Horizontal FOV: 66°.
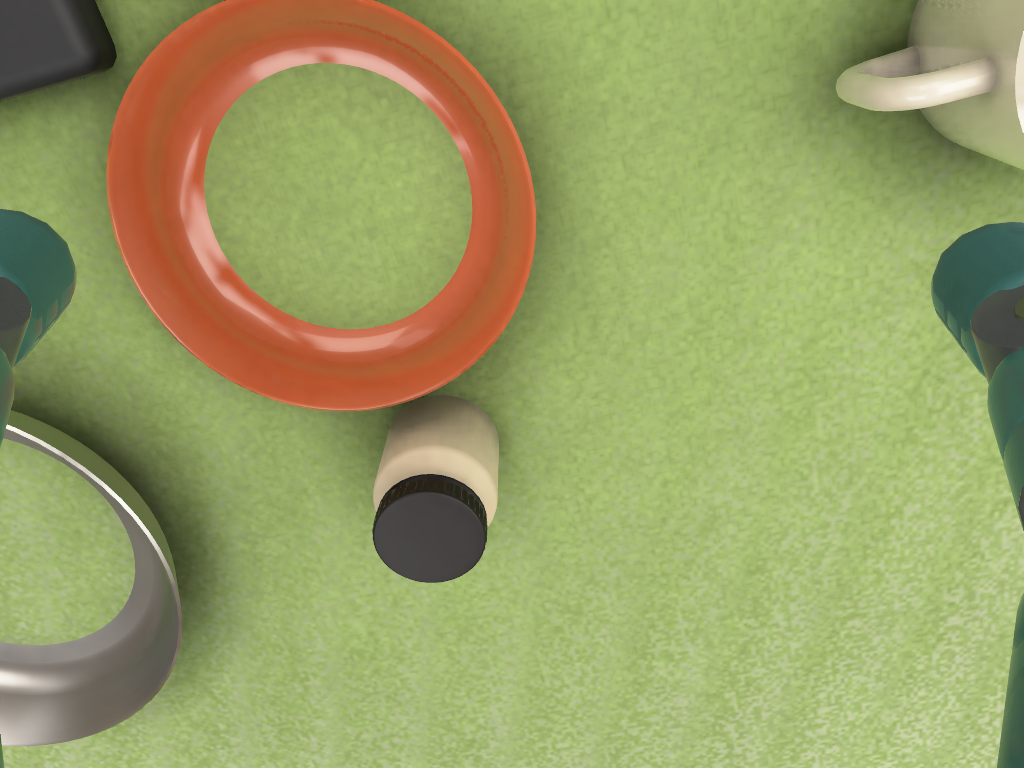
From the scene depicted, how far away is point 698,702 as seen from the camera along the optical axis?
47.7 cm

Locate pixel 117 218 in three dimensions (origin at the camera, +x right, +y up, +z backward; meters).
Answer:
(-0.157, 0.066, -0.313)

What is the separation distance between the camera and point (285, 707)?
47.9 cm

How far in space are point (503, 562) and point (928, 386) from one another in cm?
23.3

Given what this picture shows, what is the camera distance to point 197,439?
1.295ft

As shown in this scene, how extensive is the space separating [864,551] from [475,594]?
0.702ft

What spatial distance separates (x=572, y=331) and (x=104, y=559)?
284mm

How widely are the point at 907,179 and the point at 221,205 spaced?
29.7 centimetres

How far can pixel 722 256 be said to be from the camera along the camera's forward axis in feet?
1.157

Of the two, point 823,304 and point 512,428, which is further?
point 512,428

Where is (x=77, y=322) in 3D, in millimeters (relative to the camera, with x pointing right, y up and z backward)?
(-203, 29, -366)

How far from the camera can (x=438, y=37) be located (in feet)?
0.931

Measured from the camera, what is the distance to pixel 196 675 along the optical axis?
18.38 inches

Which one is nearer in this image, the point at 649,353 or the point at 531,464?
the point at 649,353

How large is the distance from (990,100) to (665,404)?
0.183 metres

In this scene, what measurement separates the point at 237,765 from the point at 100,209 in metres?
0.357

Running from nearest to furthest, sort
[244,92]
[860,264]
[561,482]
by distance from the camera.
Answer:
[244,92]
[860,264]
[561,482]

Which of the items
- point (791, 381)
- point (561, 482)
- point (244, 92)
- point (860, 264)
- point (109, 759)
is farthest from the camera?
point (109, 759)

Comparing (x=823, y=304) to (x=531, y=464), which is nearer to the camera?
(x=823, y=304)

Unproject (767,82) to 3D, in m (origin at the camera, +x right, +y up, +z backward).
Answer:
(0.104, 0.123, -0.320)

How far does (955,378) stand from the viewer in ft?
1.247

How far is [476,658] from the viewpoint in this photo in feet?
1.513

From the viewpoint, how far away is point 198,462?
401mm
